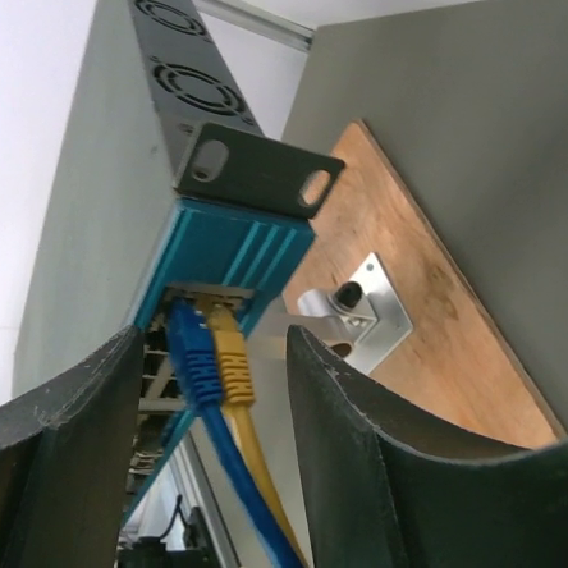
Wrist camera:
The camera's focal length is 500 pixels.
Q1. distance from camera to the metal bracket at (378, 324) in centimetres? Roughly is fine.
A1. 48 cm

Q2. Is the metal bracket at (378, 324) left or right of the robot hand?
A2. right

